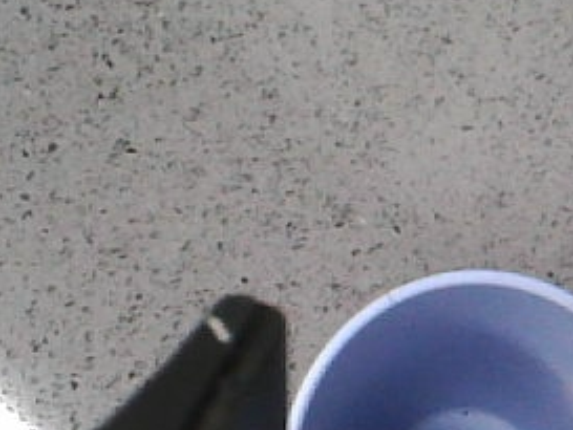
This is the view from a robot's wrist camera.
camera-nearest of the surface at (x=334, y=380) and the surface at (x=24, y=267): surface at (x=334, y=380)
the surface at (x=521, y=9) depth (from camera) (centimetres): 35.0
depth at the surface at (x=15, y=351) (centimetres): 33.3
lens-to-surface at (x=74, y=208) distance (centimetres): 34.5
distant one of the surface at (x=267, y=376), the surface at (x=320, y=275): surface at (x=320, y=275)
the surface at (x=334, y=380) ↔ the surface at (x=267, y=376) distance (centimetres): 11.4
